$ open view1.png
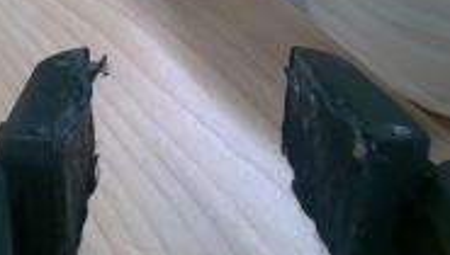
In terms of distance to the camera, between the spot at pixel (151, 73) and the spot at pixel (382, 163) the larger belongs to the spot at pixel (151, 73).
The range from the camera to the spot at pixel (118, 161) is 17.3cm.
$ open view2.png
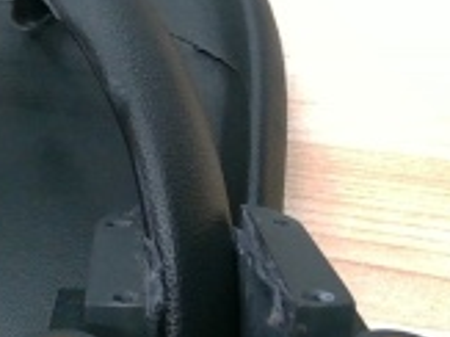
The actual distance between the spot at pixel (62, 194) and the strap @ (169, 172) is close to 6.4cm.
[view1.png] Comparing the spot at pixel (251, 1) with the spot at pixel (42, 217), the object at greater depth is the spot at pixel (251, 1).
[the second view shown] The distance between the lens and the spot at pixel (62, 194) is 14.3cm.
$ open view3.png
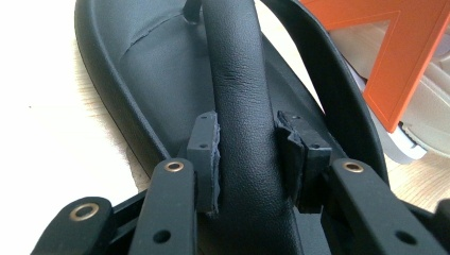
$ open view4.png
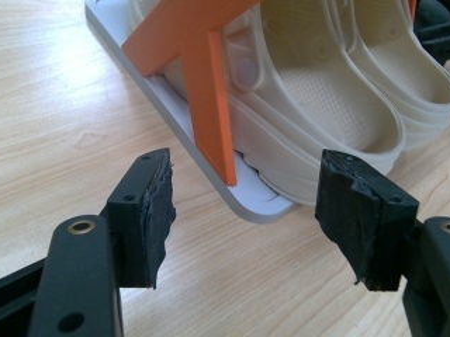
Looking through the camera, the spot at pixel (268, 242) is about 19.2cm away.
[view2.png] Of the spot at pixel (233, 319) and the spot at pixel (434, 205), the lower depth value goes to the spot at pixel (233, 319).
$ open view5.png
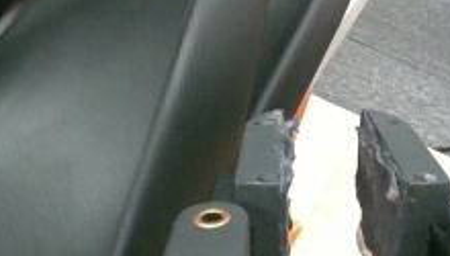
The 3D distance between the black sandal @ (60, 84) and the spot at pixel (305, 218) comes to 19.1cm.
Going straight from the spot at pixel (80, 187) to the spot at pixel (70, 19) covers 7.7cm.
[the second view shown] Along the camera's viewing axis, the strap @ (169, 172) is 8.8cm out.
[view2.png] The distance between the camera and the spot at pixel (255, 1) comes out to 16.8cm.
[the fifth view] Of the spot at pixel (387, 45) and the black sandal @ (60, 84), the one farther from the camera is the spot at pixel (387, 45).
